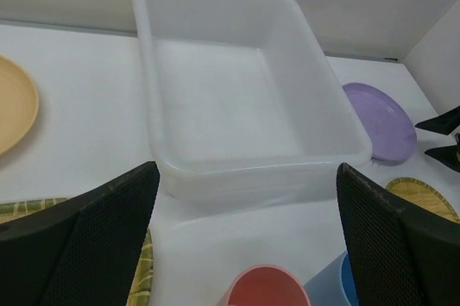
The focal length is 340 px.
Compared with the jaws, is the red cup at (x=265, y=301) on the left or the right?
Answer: The answer is right.
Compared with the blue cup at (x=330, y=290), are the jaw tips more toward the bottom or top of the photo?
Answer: The jaw tips are nearer the top of the photo than the blue cup at (x=330, y=290).
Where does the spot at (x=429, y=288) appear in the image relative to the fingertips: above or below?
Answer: In the image, the spot at (x=429, y=288) is below the fingertips.
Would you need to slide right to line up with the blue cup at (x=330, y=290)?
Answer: Yep
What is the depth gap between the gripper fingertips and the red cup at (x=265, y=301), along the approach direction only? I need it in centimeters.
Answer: Around 0.7 cm to go.
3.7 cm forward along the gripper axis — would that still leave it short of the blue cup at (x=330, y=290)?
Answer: Nope
